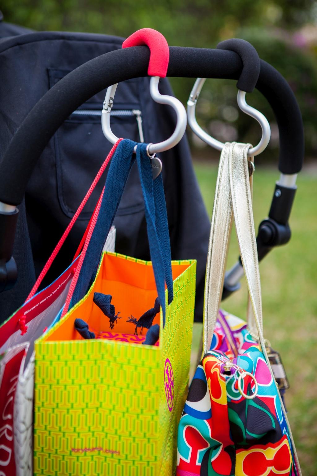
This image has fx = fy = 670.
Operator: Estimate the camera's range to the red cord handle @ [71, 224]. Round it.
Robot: 32 inches.
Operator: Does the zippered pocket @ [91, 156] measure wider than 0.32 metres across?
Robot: No.
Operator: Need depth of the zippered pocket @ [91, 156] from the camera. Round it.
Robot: 41 inches.
